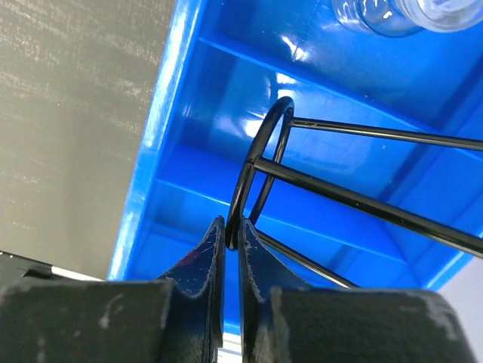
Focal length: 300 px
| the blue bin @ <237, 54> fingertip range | 3.5 in |
